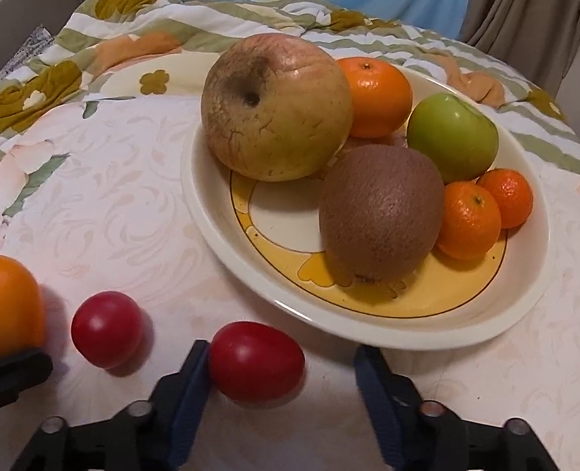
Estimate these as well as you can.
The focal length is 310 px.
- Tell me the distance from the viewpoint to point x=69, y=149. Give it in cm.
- 19.6 centimetres.
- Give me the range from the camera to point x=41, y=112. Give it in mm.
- I'd estimate 576 millimetres.
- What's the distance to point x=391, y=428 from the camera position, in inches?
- Point x=391, y=428 sits about 2.5 inches away.
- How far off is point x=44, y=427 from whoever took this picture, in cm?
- It's 5.1 centimetres away.
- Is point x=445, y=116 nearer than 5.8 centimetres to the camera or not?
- No.
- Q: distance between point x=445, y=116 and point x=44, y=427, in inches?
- roughly 7.9 inches
